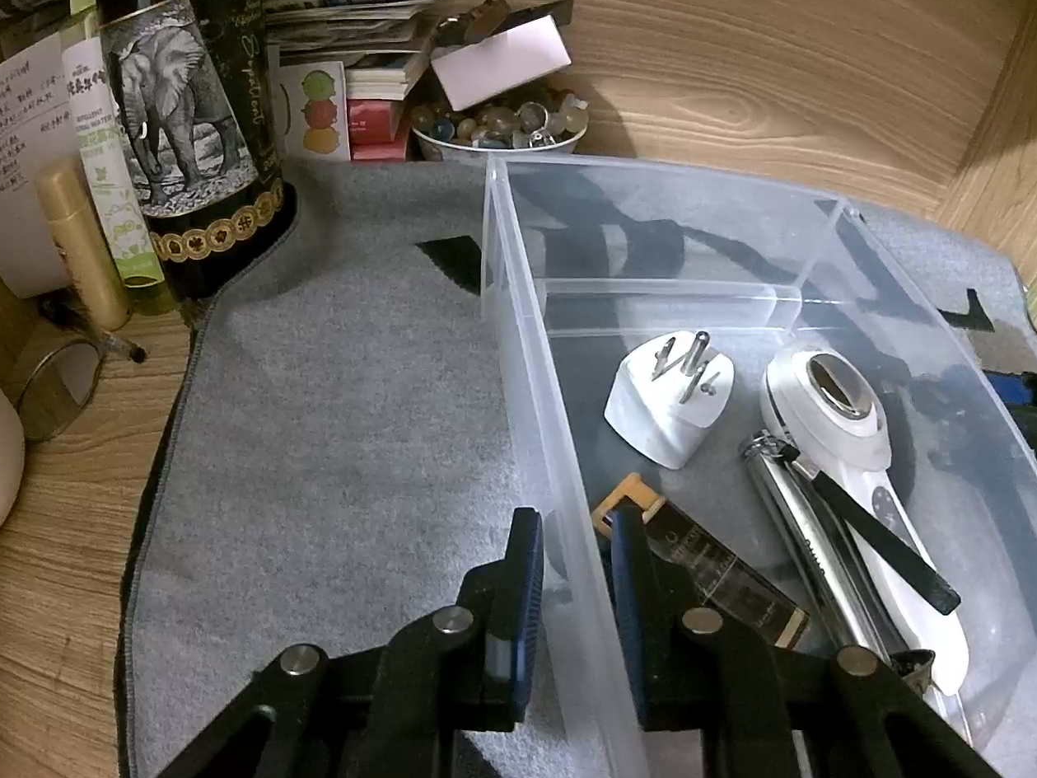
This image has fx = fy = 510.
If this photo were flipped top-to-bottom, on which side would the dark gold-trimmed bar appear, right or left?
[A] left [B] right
[B]
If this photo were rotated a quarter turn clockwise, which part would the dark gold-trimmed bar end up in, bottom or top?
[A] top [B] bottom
[B]
